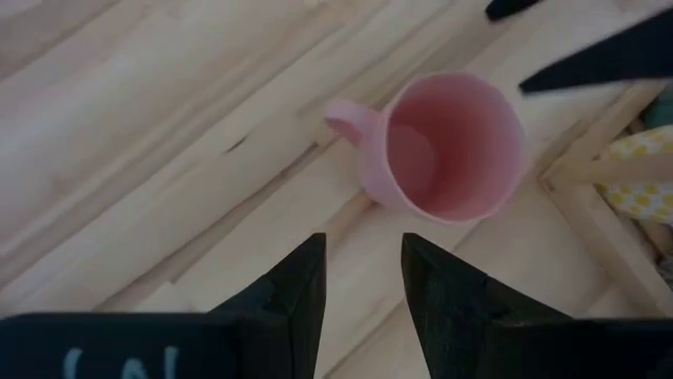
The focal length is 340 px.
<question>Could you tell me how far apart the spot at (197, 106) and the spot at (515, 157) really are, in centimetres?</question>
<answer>22.6 cm</answer>
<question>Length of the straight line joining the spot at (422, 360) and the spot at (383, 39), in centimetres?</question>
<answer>27.6 cm</answer>
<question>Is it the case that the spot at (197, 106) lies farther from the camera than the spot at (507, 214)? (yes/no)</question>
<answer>no</answer>
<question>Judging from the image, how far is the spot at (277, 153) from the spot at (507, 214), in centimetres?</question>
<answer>21.1 cm</answer>
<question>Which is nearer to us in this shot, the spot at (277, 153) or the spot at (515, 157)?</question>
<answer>the spot at (515, 157)</answer>
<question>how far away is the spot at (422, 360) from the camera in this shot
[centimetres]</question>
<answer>28.9 cm</answer>
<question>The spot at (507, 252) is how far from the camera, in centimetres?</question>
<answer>30.7 cm</answer>
